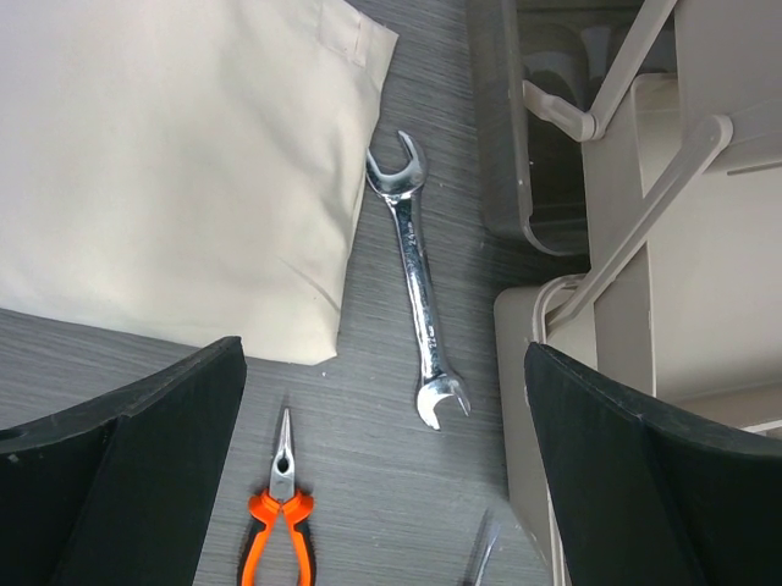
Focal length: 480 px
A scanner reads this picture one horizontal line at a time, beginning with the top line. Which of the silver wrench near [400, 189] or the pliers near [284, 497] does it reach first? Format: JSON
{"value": "the silver wrench"}

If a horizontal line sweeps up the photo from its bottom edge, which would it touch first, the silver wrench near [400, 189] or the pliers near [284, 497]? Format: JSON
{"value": "the pliers"}

